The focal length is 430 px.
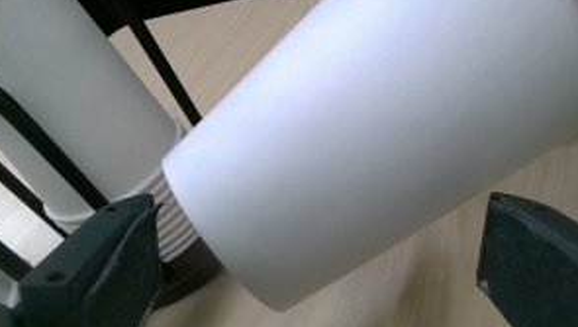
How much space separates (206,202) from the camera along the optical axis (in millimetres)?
100

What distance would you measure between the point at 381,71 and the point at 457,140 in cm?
2.3

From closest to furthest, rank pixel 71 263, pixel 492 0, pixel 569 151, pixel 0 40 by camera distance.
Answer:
pixel 71 263 < pixel 492 0 < pixel 0 40 < pixel 569 151

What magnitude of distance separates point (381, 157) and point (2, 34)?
13.3 cm

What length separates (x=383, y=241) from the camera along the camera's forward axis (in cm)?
10.6

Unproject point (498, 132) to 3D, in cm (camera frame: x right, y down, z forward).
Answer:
(4.6, -0.7, 9.5)

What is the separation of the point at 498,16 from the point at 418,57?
1.8cm

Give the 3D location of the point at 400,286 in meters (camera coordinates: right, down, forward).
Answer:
(0.045, 0.049, 0.168)

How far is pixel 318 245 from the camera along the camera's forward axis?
0.331ft

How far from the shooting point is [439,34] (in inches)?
3.52

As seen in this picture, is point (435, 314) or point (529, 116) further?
point (435, 314)

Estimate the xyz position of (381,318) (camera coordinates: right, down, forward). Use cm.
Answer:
(3.5, 6.0, 16.1)

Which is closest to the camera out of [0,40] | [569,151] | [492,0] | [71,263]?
[71,263]

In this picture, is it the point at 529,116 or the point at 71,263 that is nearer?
the point at 71,263

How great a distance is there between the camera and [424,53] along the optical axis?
89 millimetres

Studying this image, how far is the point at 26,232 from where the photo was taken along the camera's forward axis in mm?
294

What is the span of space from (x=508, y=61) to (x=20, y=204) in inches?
14.01

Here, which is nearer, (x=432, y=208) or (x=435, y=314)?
(x=432, y=208)

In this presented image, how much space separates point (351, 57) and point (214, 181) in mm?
42

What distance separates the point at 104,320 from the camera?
0.068 metres

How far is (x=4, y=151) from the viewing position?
0.166 m

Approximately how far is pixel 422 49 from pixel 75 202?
5.91 inches

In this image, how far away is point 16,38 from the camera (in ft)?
0.473
